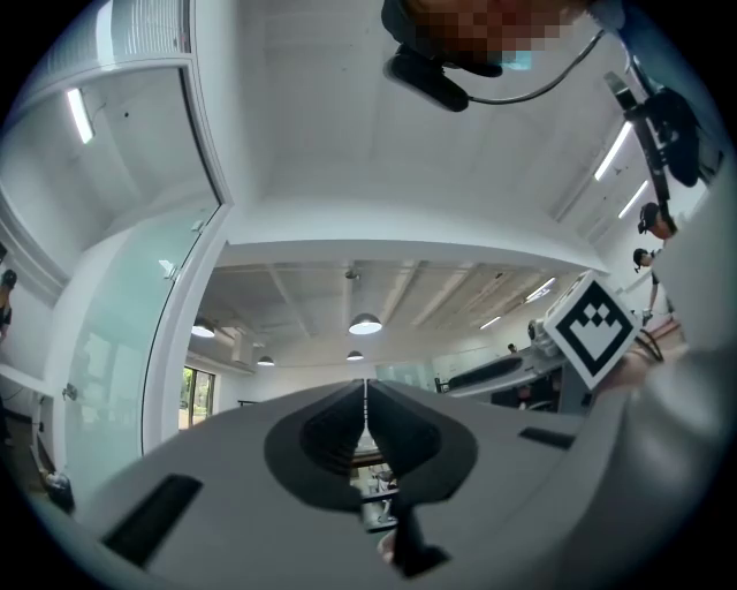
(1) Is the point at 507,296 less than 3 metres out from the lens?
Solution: No
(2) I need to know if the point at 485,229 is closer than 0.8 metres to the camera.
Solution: No
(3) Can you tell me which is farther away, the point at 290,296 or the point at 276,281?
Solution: point at 290,296
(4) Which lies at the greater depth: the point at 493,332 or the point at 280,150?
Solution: point at 493,332
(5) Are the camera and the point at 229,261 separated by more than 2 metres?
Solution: No
